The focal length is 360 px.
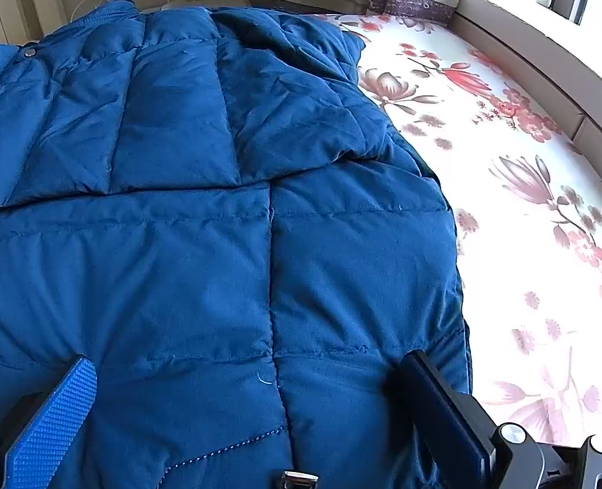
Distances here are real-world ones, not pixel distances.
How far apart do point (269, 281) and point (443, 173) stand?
0.14 m

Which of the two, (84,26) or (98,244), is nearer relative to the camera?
(98,244)

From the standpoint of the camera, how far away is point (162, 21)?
0.21 metres

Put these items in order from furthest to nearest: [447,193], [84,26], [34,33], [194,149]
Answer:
[34,33]
[84,26]
[447,193]
[194,149]

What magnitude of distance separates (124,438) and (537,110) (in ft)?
1.30

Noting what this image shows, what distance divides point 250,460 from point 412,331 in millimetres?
68

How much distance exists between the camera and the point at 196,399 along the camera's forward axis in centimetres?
9.7

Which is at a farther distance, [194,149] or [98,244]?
[194,149]

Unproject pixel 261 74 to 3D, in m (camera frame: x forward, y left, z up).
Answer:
(0.174, 0.018, 0.089)

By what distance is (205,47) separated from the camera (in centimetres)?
19.9

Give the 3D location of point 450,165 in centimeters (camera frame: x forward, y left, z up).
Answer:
(20.9, -9.4, 4.9)

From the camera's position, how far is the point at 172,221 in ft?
0.43

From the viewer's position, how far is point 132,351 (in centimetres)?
10.3

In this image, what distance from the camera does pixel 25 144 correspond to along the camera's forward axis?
14.0cm

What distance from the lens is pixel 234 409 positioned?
0.318 feet

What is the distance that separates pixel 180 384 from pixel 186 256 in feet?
0.15

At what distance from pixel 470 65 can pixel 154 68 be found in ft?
1.02

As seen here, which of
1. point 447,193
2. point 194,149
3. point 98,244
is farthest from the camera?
point 447,193

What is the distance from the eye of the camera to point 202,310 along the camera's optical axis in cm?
11.4

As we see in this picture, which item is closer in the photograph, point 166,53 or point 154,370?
point 154,370

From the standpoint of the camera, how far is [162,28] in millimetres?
208

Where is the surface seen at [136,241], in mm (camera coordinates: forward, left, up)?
(125, 61, 1)

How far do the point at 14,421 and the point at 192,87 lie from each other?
163 millimetres
